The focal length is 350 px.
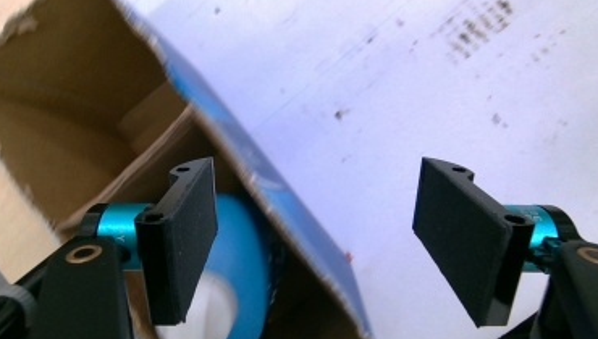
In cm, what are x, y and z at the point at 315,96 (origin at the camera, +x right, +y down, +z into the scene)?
(1.6, -7.0, 33.5)

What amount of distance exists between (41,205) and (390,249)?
0.906ft

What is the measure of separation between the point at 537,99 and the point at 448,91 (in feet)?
0.264

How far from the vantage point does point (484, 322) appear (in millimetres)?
80

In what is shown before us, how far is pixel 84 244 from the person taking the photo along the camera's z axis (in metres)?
0.069

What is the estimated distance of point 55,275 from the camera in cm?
6.0

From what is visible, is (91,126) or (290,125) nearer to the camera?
(91,126)

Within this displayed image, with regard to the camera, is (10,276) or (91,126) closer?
(91,126)

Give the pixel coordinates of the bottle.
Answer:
(238, 280)

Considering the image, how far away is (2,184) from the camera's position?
36.0cm

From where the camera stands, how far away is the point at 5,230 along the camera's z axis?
36.1 cm

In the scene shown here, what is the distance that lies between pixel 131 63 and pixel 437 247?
0.268m

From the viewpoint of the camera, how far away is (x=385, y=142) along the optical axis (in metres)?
0.333

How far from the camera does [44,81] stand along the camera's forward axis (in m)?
0.223

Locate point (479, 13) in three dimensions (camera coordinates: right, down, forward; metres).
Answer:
(0.166, -0.144, 0.330)

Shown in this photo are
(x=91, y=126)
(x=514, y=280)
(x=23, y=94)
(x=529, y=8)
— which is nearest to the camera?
(x=514, y=280)

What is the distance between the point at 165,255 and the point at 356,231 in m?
0.276

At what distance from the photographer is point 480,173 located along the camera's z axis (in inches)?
13.02

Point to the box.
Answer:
(283, 194)
